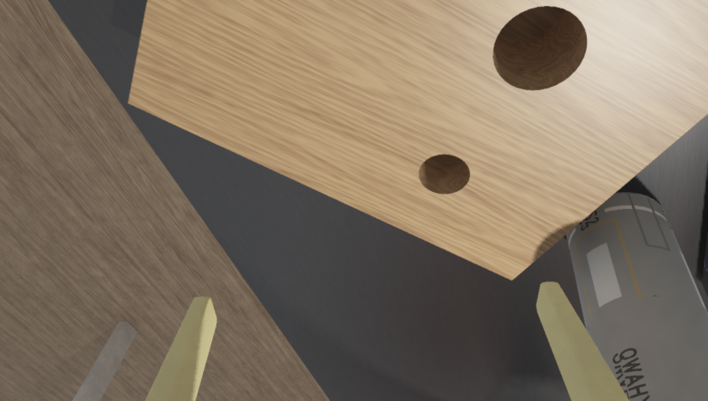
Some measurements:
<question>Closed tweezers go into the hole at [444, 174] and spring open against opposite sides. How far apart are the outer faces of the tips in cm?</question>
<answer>2.3</answer>
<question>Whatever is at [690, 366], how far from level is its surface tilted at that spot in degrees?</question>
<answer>90</answer>
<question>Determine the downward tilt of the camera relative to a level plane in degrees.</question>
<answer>48</answer>
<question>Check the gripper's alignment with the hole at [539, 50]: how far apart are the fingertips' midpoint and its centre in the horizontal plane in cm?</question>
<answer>4.8</answer>
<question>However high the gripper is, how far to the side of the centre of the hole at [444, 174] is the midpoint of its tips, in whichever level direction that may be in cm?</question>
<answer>5.6</answer>
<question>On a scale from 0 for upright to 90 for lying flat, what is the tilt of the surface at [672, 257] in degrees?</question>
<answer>0</answer>
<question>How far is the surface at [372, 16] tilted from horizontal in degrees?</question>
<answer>0</answer>
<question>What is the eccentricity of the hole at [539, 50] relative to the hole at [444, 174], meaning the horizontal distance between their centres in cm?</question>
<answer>6.9</answer>
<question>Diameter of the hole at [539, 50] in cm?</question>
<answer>3.3</answer>
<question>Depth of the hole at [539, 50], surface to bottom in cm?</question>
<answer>4.8</answer>
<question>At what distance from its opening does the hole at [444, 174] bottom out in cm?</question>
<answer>2.2</answer>
